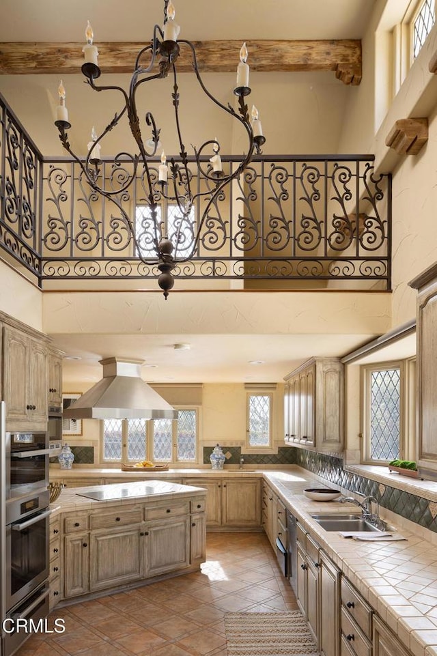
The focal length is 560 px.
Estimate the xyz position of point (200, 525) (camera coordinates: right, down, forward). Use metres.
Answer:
(-0.22, 2.38, 6.73)

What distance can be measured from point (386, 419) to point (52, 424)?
120 inches

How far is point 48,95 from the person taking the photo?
21.6ft

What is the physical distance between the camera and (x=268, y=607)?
17.3ft

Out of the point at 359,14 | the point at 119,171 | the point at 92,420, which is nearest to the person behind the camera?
the point at 359,14

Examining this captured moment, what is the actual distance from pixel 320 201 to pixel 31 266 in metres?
4.05

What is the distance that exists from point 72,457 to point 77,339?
5.52 m

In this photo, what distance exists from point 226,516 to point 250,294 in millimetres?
5629

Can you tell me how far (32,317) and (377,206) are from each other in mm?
2910

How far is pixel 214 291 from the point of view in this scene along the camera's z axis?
427 centimetres

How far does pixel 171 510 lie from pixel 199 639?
1953 millimetres

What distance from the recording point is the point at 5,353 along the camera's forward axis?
3.56m

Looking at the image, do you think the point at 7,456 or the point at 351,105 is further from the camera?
the point at 351,105

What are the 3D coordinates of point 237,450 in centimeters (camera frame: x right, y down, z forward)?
(32, 209, 959)

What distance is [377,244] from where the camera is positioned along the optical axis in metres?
4.87

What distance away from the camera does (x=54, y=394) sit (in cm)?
502

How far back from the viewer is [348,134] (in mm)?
6086

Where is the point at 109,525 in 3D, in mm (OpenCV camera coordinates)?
(-1120, 2036, 5770)

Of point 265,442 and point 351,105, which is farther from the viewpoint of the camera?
point 265,442

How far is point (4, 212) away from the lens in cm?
361

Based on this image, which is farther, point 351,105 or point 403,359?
point 351,105

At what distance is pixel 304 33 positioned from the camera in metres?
5.60

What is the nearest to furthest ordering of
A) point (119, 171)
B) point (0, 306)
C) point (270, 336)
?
1. point (0, 306)
2. point (270, 336)
3. point (119, 171)
